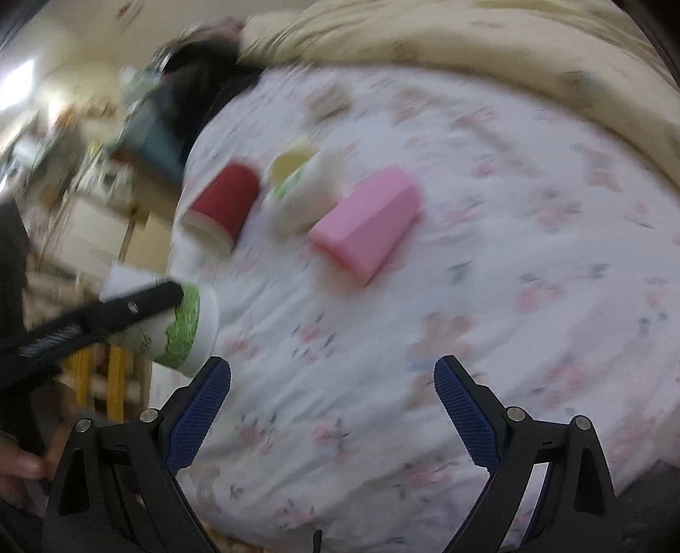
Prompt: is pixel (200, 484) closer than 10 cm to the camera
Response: No

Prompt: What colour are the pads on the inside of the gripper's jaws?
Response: The pads are dark blue.

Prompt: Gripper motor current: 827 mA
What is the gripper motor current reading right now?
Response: 827 mA

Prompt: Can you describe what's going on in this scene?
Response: A gripper with two dark jaws is pointed at a pale cloth with a floral print, where a few cup-like objects and a pink item are lying. Another dark tool reaches in from the left near a white cup with a green design, and a hand is partly visible at the left edge. The background to the left is cluttered and blurry.

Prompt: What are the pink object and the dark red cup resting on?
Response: A floral-patterned cloth.

